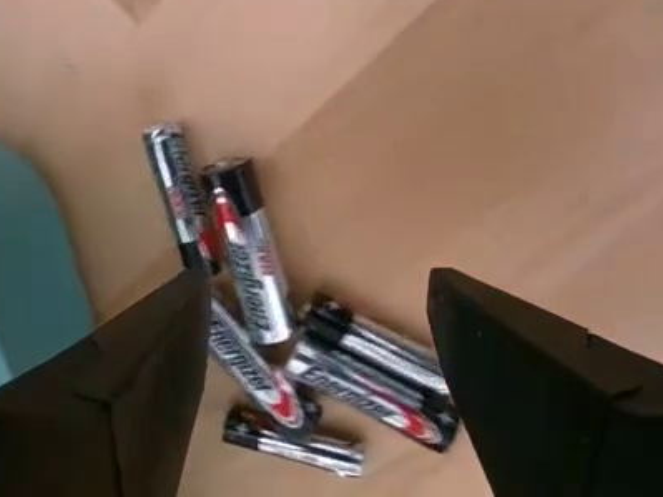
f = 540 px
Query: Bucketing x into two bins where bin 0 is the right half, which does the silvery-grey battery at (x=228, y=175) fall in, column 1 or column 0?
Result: column 1
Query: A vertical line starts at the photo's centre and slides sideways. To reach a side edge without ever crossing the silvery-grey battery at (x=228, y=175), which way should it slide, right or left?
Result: right
